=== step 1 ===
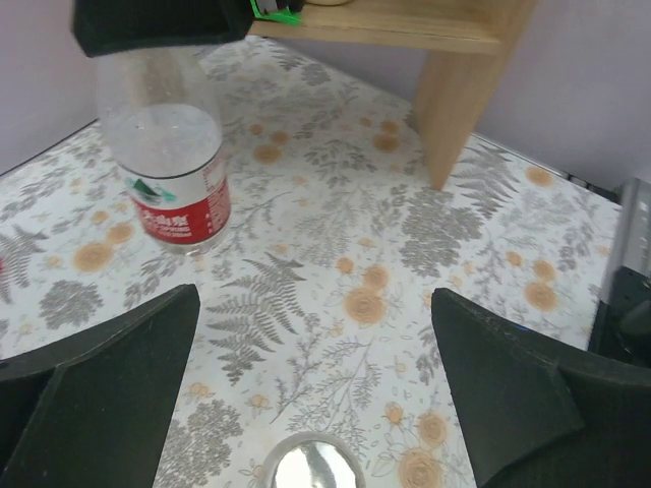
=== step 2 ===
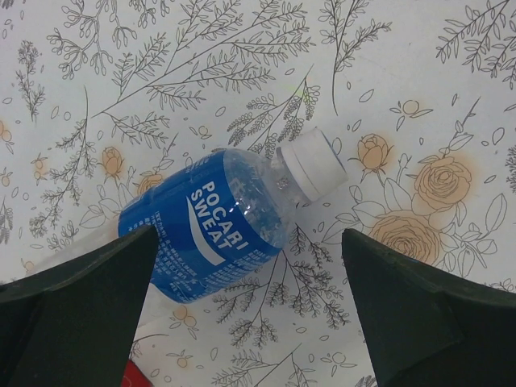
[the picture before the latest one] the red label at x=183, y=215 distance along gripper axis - 8.6 cm
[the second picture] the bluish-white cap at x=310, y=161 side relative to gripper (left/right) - right
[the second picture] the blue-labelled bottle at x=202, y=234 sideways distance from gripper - left: 2.1 cm
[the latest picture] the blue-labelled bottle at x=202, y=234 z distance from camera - 14.5 cm
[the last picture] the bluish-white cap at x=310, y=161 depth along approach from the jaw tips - 2.1 cm
